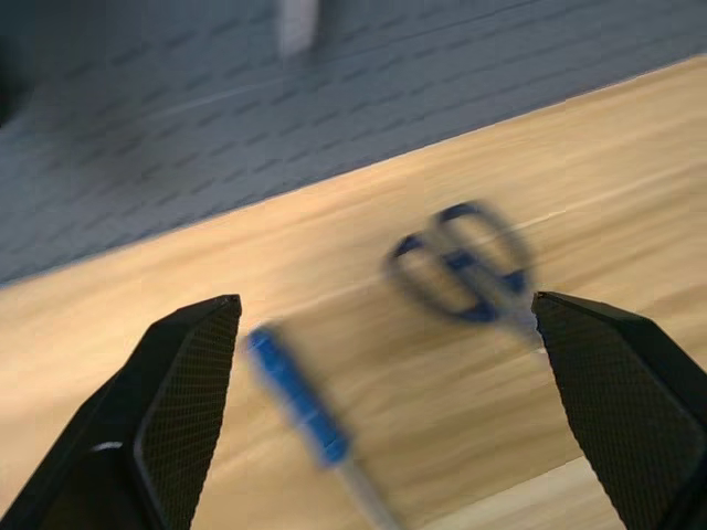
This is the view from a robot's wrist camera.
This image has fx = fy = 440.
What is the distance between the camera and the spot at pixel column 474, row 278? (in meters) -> 0.272m.
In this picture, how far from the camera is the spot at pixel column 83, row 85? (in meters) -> 0.232m.
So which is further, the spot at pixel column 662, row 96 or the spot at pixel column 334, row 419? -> The spot at pixel column 662, row 96.
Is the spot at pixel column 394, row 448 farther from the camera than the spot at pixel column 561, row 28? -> No.
